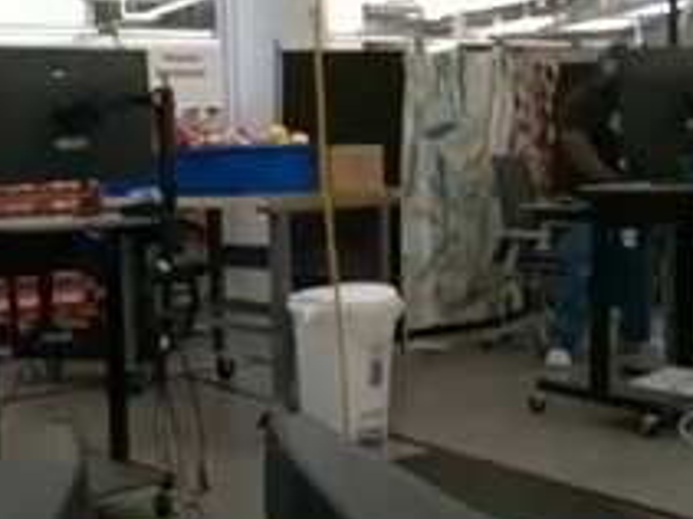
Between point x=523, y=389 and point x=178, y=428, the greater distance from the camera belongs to point x=523, y=389.
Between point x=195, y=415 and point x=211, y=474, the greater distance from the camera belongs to point x=195, y=415.
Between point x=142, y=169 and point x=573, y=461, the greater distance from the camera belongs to point x=573, y=461.
